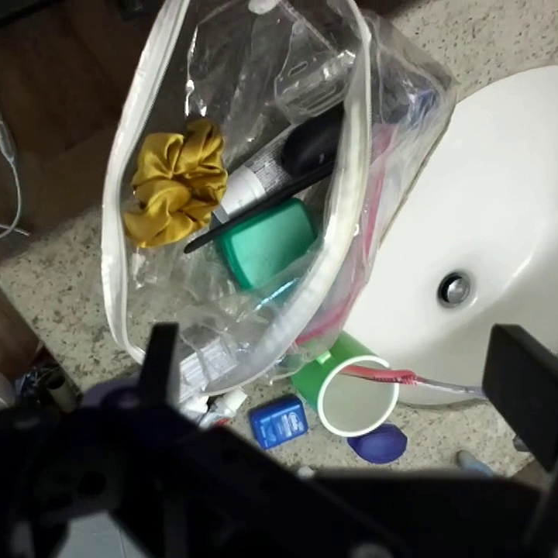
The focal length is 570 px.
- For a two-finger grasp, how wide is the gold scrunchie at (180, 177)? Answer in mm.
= 61
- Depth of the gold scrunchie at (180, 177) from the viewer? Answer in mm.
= 390
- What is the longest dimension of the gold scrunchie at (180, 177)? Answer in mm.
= 86
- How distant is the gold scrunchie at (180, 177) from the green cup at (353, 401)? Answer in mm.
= 255
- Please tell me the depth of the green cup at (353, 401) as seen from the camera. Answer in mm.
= 502
